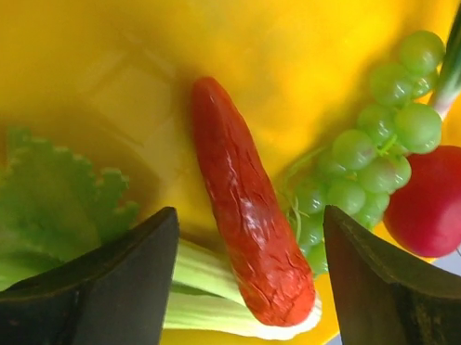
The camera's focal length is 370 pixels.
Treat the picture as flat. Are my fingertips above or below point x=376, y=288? above
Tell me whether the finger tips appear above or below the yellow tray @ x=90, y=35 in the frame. below
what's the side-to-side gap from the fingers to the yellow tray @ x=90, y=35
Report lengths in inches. left by 1.5
